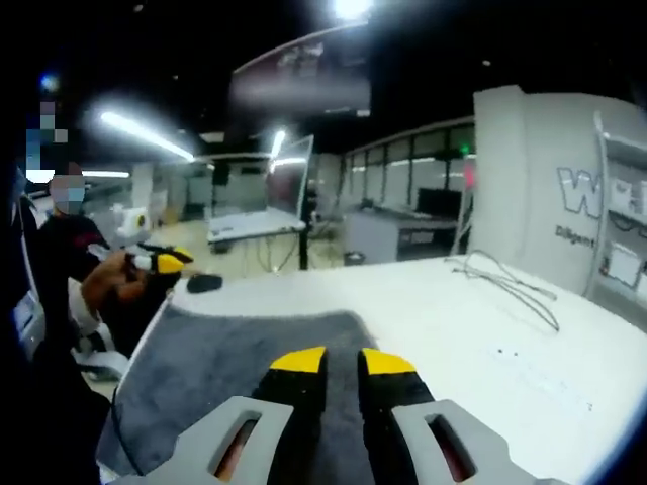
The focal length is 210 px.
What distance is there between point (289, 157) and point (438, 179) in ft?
11.532

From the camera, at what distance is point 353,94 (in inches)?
17.35

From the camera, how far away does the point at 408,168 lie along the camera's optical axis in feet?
13.062

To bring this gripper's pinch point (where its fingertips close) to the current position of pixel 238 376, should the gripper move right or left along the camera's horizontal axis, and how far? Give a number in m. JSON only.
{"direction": "left", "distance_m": 0.134}

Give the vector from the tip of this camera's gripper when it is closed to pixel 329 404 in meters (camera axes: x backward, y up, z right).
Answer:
(-0.062, -0.111, -0.019)

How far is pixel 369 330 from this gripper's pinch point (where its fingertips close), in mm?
240

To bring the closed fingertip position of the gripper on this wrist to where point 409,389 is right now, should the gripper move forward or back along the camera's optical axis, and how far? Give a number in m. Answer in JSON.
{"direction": "back", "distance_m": 0.061}

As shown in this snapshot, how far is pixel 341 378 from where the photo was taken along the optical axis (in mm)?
229

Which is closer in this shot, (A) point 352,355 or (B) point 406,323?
(A) point 352,355

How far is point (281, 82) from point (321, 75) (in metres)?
0.152

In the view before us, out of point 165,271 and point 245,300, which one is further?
point 245,300

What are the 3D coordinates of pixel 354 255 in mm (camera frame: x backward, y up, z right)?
(-2472, -45, 206)

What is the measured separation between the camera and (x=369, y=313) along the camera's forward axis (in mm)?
403

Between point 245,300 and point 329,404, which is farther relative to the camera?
point 245,300

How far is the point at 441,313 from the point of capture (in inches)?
15.64

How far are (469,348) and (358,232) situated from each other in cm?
223.0

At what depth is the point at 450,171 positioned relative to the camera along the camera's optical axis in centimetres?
312.7

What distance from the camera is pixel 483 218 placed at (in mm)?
2069

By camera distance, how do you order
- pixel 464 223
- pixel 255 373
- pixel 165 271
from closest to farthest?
1. pixel 255 373
2. pixel 165 271
3. pixel 464 223

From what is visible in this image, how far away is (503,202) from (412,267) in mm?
2055

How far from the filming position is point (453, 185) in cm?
311.3

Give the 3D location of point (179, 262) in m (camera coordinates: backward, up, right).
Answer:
(-0.285, -0.018, -0.260)

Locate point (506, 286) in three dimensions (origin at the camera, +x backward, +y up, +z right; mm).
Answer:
(-517, -112, 542)

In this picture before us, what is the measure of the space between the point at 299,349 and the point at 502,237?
2.520 meters

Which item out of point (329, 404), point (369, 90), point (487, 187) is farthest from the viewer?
point (487, 187)

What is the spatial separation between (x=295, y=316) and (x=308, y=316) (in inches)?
0.91

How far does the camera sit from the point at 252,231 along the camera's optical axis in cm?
51.8
